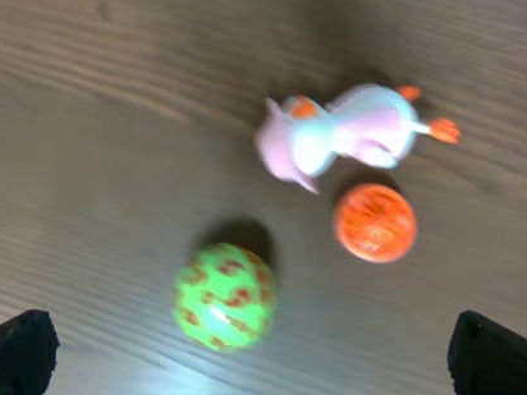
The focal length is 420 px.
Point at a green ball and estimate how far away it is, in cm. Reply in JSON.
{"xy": [225, 284], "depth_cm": 24.1}
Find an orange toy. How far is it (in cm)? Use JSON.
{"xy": [376, 226], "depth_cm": 28.1}
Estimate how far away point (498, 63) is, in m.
0.320
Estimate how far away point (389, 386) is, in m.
0.294
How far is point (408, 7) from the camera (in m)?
0.327
